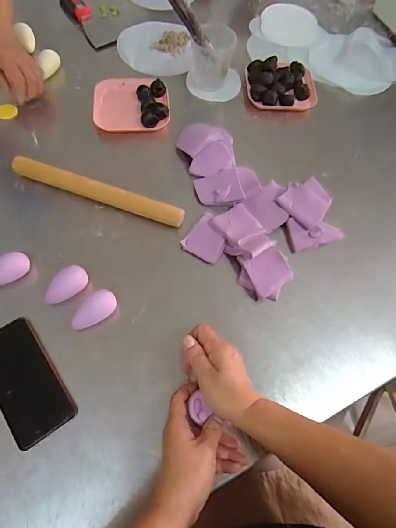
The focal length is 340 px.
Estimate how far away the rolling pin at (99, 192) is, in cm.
57.7
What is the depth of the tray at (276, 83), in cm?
73.0
